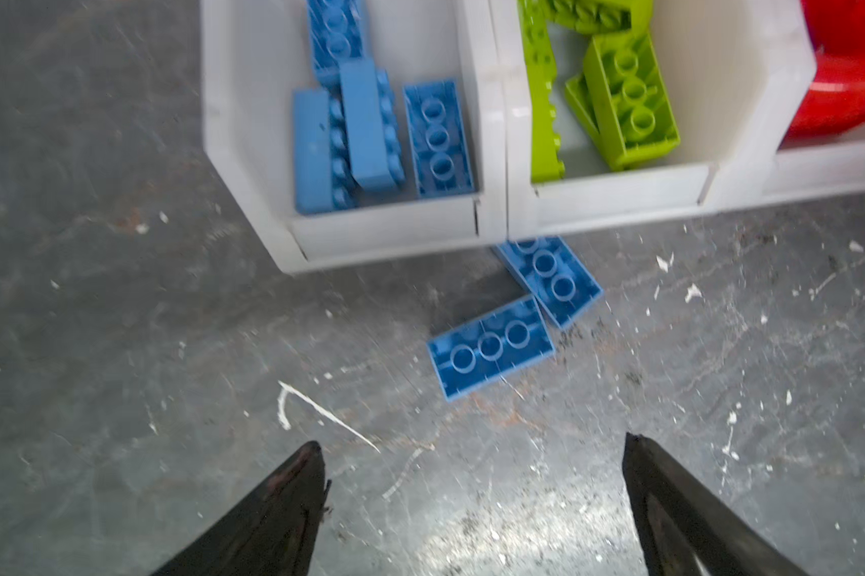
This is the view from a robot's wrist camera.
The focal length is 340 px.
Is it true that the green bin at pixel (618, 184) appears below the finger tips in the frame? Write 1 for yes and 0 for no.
0.
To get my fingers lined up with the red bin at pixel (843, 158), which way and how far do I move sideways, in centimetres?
Approximately 19.5 centimetres right.
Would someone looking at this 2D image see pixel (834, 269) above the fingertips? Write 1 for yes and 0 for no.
1.
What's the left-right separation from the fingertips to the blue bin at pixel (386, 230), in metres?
0.045 metres left, roughly.
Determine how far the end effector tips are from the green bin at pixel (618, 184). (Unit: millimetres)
Around 141 millimetres, I'd say.
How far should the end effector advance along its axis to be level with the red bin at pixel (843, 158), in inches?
Something like 4.8 inches.
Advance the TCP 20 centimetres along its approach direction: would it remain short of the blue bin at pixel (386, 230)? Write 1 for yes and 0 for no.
0
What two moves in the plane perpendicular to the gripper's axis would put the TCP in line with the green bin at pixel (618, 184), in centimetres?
Shift 7.3 centimetres right and 4.8 centimetres up.
